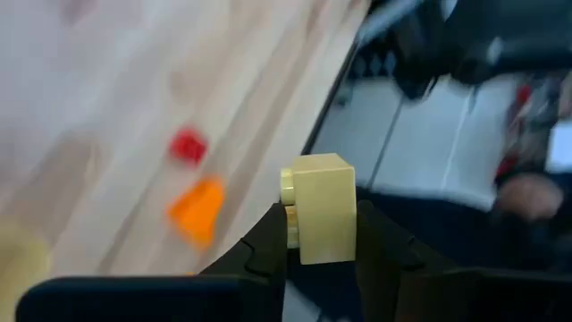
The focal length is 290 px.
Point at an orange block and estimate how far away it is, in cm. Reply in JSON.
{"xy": [193, 213], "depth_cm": 31.2}
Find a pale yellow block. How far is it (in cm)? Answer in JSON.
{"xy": [323, 173], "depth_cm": 9.2}
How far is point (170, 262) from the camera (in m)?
0.331
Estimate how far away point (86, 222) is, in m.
0.267
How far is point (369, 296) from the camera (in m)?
0.080
